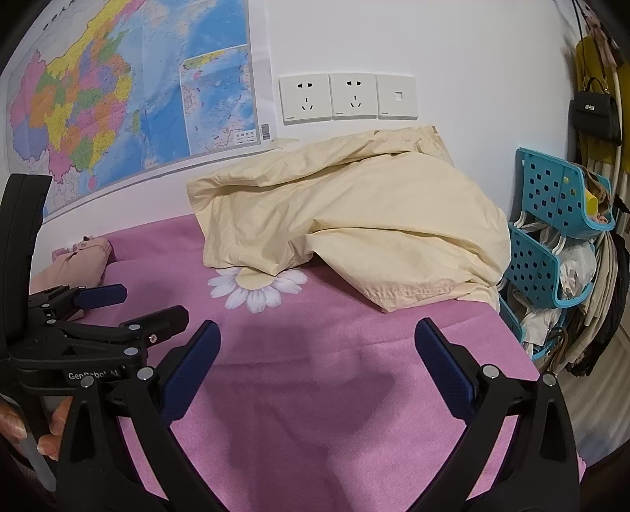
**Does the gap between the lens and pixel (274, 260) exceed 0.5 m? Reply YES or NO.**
NO.

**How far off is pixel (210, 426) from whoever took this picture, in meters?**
0.143 m.

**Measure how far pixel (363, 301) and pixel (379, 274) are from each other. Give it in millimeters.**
44 mm.

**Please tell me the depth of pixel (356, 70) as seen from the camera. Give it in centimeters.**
31.6 cm.

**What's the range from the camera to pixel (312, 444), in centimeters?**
13.4 cm.

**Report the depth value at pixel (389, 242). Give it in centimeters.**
25.2 cm.

